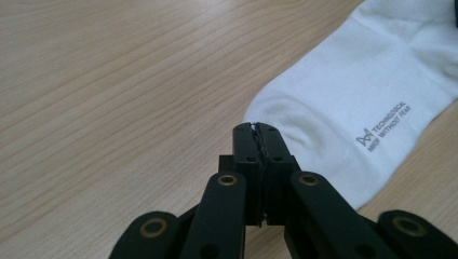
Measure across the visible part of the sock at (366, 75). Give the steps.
True size ≈ 8.4 cm
Edges: (324, 40), (426, 125)
Size in pixels = √((426 − 324)² + (125 − 40)²) = 133 px
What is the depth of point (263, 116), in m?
0.125
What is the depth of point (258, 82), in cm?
15.9
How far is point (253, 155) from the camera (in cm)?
8.1
